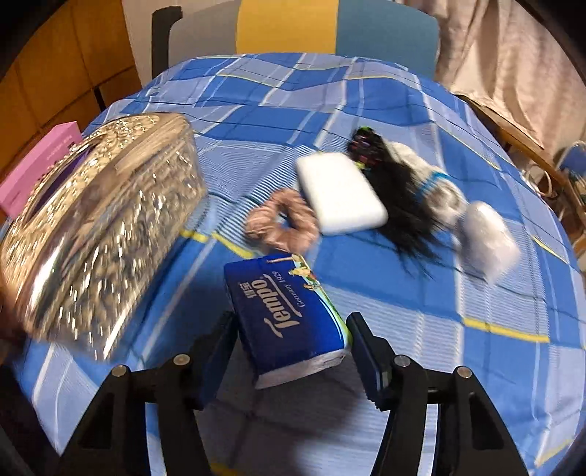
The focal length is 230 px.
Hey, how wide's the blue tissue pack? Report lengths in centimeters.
4.7 cm
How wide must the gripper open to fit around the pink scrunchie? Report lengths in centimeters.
4.5 cm
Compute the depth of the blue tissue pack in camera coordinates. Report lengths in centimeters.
9.8 cm
